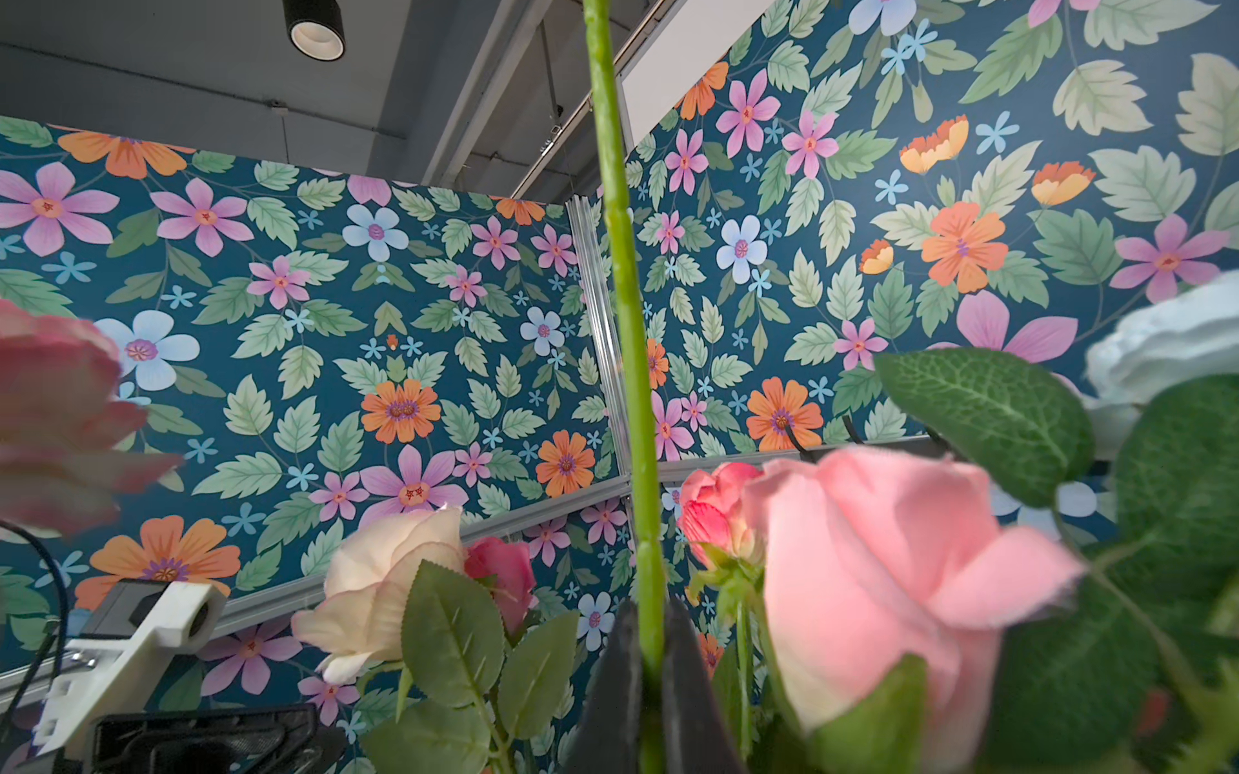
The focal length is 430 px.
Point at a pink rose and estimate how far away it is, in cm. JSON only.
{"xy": [897, 571], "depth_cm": 7.3}
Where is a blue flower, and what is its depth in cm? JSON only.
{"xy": [996, 133], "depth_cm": 39.7}
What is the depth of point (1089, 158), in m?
0.355
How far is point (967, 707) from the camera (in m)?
0.072
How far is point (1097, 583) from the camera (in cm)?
8.8
